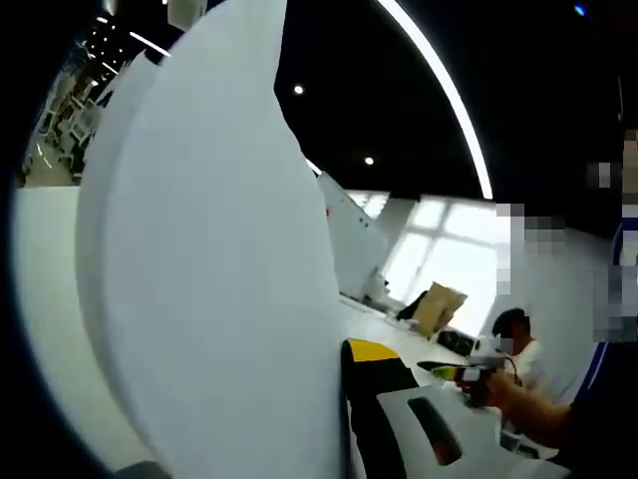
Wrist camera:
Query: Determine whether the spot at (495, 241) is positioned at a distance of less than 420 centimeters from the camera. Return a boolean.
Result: True
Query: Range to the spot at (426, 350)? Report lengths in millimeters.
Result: 788 millimeters
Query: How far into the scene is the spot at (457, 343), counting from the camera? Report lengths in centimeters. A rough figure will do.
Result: 119 centimeters
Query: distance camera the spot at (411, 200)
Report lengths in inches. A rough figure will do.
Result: 138 inches
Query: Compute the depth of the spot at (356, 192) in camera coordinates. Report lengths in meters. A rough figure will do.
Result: 4.70 meters
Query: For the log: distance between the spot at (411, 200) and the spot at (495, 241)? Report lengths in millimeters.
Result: 1703 millimeters
